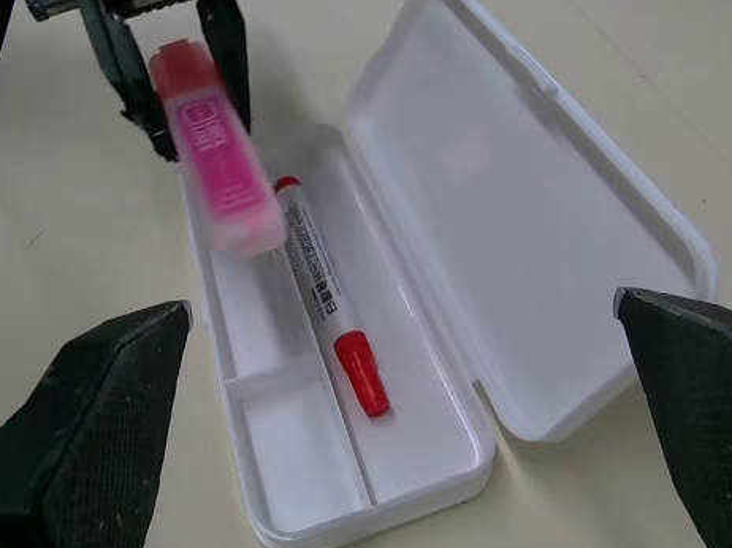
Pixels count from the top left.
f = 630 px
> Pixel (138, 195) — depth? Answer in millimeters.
roughly 310 mm
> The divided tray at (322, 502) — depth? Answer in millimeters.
roughly 212 mm
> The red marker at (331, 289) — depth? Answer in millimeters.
roughly 253 mm
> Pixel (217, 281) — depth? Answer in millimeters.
roughly 268 mm
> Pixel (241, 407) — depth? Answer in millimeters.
roughly 231 mm
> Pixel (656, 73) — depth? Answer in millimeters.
roughly 360 mm
